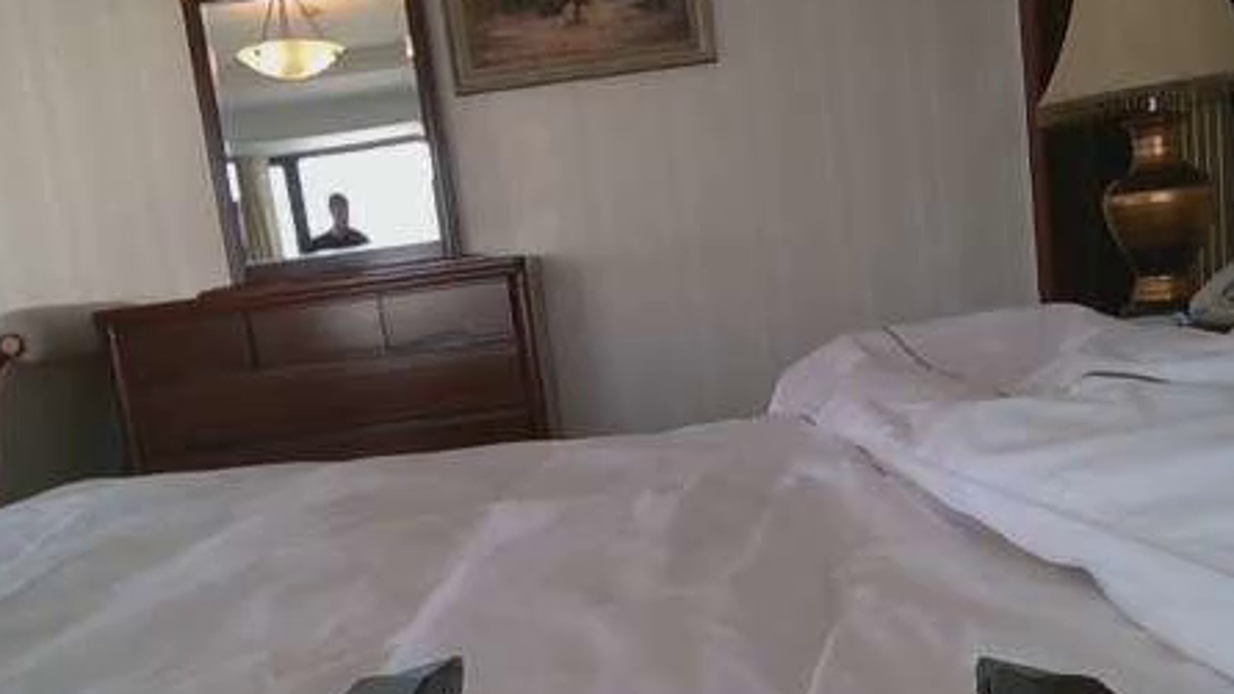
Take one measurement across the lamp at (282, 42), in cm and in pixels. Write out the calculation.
True size: about 20.4 cm
Edges: (263, 23), (314, 73)
Apparent size = sqrt((314 - 263)^2 + (73 - 23)^2) = 71 px
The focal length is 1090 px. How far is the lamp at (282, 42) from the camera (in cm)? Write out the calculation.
Distance from the camera = focal length * true size / apparent size = 1090 * 20.4 / 71 = 313.2 cm
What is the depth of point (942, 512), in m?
0.848
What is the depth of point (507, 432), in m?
2.947
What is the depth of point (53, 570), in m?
0.963
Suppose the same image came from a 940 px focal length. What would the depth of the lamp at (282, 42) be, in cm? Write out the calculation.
Distance from the camera = focal length * true size / apparent size = 940 * 20.4 / 71 = 270.1 cm
